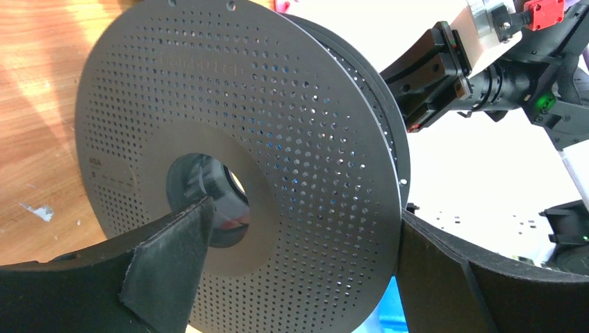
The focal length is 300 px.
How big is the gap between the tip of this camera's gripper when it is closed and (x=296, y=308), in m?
0.053

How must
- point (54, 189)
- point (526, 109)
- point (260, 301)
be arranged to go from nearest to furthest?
point (260, 301) < point (54, 189) < point (526, 109)

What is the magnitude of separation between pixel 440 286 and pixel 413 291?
0.022 meters

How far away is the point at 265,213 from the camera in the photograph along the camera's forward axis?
145 millimetres

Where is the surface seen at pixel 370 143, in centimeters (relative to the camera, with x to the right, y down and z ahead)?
(2.7, -1.0, 11.7)

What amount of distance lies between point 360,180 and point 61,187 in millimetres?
187

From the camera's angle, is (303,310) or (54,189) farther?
(54,189)

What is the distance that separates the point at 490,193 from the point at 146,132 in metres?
0.850

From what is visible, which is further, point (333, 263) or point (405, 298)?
point (333, 263)

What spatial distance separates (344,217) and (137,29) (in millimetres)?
130

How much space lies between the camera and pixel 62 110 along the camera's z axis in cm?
19.4

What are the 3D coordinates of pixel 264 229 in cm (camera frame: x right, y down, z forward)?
(-1.7, 3.0, 14.7)

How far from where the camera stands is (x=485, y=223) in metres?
0.471

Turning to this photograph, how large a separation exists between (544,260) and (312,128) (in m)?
0.495

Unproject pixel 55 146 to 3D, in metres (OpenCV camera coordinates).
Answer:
(-0.155, -0.014, 0.188)

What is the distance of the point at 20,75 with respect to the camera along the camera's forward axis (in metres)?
0.177

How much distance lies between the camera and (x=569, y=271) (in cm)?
42.2

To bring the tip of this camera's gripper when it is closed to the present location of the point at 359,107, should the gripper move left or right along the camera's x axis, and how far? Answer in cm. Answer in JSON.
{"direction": "right", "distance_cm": 2.3}

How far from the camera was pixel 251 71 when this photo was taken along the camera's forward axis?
125 millimetres

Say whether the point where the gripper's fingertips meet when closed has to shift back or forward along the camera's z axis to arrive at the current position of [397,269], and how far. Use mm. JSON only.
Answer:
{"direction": "back", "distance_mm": 25}

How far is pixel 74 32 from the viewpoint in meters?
0.208

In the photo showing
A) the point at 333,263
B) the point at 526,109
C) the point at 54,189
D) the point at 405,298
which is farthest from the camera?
the point at 526,109

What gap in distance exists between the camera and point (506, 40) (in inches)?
9.06

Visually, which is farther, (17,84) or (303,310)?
(17,84)

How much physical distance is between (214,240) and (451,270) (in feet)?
0.403

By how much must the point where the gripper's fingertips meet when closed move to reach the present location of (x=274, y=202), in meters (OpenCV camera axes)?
(-0.011, -0.003, -0.008)

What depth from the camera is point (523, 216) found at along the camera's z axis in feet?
1.523
